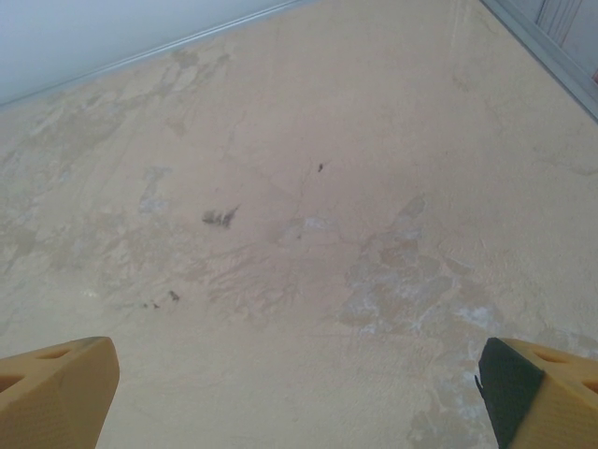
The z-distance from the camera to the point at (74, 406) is 7.8 centimeters.
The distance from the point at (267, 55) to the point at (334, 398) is 36.1 centimeters.
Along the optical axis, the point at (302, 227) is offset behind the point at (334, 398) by 6.6 centimeters.
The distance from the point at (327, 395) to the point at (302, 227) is 12.6 centimeters.
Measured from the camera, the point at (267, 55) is 42.0 centimeters away.
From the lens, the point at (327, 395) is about 23.6 centimeters away.
